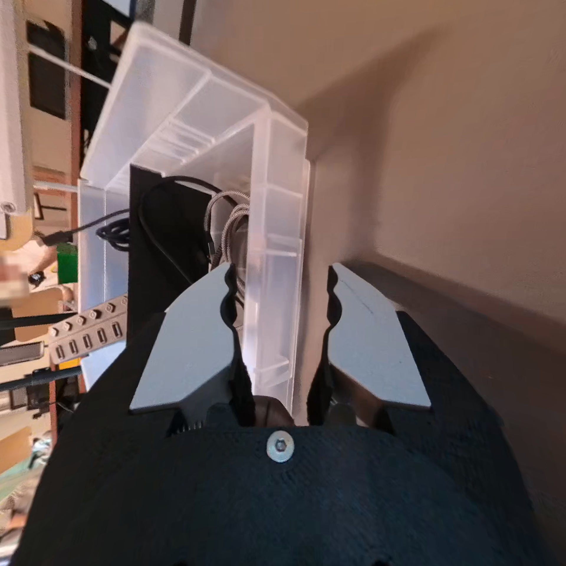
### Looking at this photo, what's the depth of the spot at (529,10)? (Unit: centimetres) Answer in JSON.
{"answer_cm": 8.5}

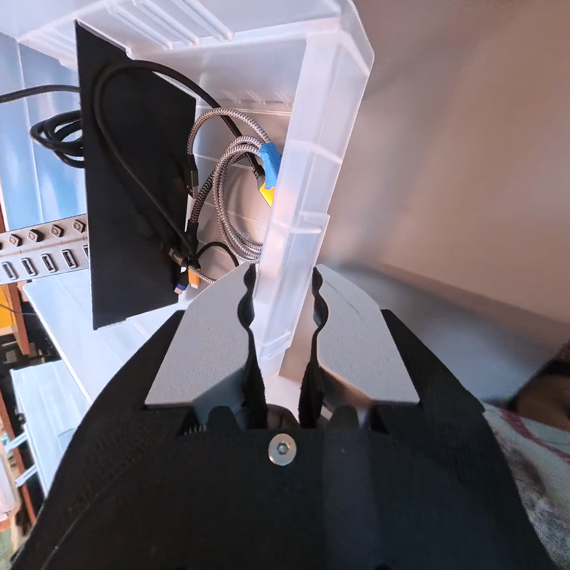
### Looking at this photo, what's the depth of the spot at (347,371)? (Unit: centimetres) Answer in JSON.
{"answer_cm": 6.9}

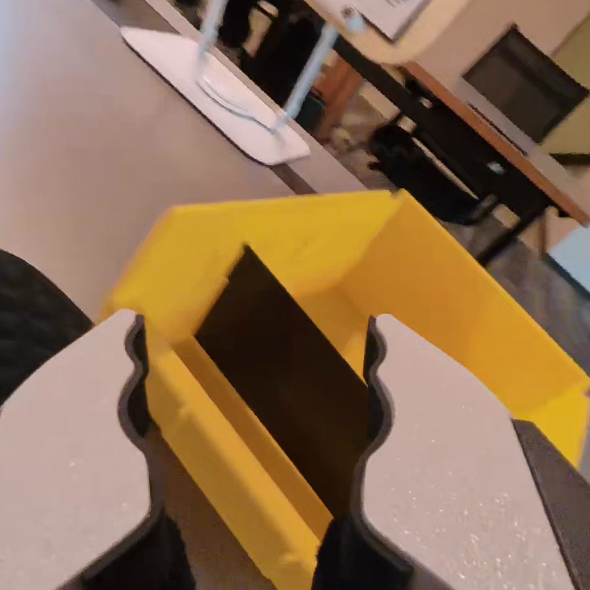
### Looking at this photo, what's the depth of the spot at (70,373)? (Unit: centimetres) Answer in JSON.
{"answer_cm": 9.7}

